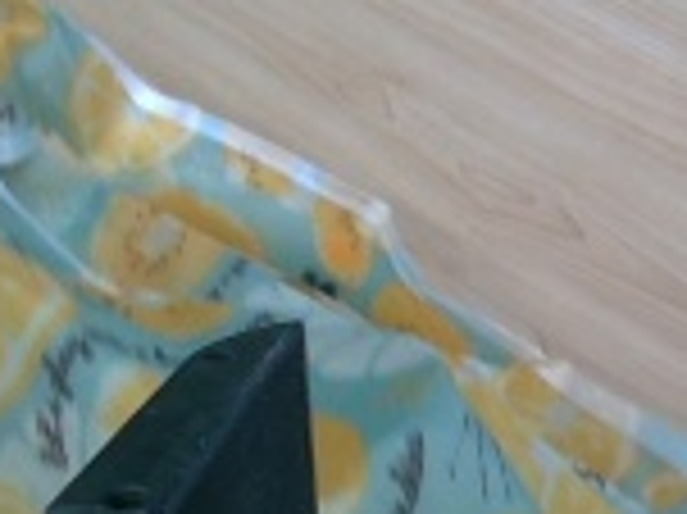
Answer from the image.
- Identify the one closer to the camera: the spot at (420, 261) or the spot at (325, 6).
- the spot at (420, 261)
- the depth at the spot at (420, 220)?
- The camera is 38.5 centimeters from the spot at (420, 220).
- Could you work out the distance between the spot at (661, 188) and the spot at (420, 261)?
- approx 10.3 centimeters
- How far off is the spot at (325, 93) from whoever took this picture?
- 43.3 centimeters from the camera.
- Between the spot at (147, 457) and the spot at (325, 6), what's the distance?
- Estimated: 41.2 centimeters.
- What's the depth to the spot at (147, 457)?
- About 7.7 centimeters from the camera.
